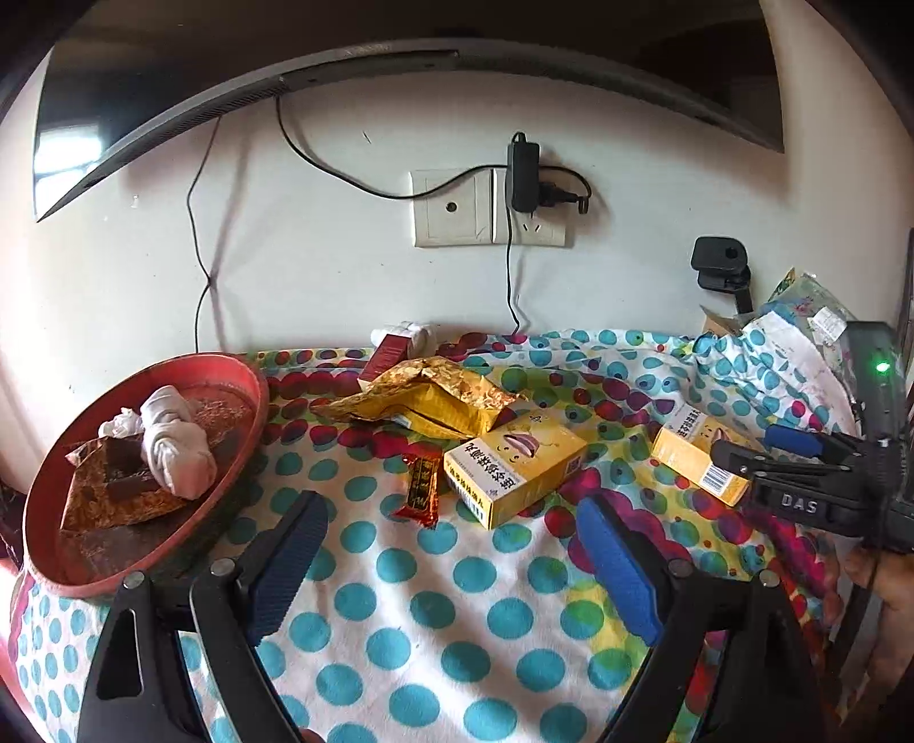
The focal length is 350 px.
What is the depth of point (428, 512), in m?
0.206
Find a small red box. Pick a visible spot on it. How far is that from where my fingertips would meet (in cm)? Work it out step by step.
Where the fingertips would meet: at (450, 486), depth ~ 13.1 cm
Small red box: at (392, 352), depth ~ 32.2 cm
Forward = object depth - fingertip depth = 32.2 - 13.1 = 19.1 cm
Right of the fingertips ~ -5.5 cm
Down from the fingertips ~ -7.4 cm
Distance = sqrt(forward**2 + right**2 + down**2) = sqrt(19.1**2 + (-5.5)**2 + (-7.4)**2) = 21.2 cm
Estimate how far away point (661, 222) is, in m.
0.350
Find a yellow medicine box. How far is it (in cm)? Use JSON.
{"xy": [502, 470], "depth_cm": 21.1}
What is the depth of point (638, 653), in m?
0.128
